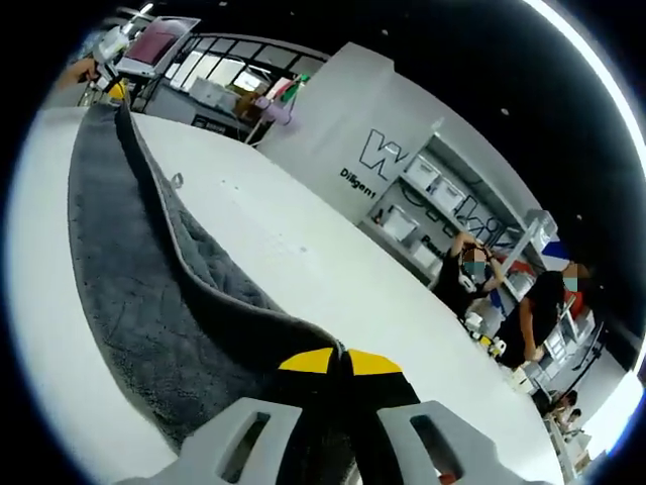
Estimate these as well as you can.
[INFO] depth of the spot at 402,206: 246 cm
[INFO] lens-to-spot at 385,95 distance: 214 cm
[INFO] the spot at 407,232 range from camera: 210 cm
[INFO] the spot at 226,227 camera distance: 27 cm
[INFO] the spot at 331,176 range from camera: 254 cm
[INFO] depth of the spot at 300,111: 228 cm
